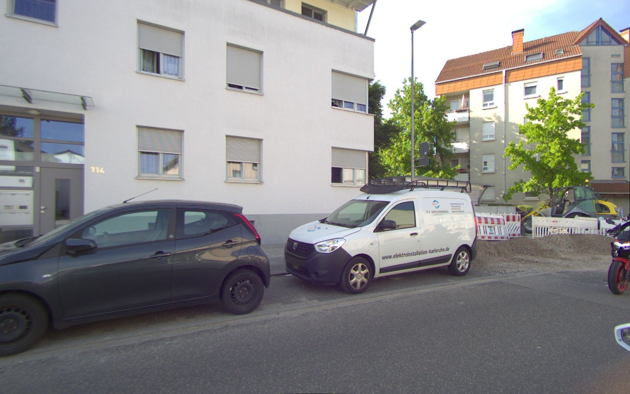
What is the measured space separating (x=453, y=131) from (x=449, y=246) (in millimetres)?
22913

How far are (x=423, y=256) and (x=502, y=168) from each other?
26330 millimetres

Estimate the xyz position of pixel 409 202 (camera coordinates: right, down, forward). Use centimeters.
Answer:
(185, 7, 652)

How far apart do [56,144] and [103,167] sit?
8.91 feet

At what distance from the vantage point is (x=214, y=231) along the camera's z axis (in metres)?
4.11

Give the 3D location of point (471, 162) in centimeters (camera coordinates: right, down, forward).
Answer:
(1407, -322, 2950)

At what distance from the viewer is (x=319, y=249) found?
5292 mm

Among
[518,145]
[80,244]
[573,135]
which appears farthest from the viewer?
[573,135]

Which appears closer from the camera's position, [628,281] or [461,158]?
[628,281]

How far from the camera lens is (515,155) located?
22.8m

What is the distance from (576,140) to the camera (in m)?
24.4

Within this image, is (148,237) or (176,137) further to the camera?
(176,137)

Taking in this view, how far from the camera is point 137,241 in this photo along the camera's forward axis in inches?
146

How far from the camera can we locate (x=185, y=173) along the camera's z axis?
9239 millimetres

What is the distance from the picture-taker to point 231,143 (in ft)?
33.1

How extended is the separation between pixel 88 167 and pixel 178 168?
2.10 m

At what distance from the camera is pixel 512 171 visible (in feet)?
91.1

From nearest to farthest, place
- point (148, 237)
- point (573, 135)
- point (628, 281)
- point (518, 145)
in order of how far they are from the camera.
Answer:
point (148, 237) < point (628, 281) < point (518, 145) < point (573, 135)

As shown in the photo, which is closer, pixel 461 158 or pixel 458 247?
pixel 458 247

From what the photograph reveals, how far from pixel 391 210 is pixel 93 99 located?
7.81 metres

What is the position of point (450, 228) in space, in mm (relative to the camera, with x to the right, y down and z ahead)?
(2751, 574, 6700)

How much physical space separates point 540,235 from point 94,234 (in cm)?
1357

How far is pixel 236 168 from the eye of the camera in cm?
1032
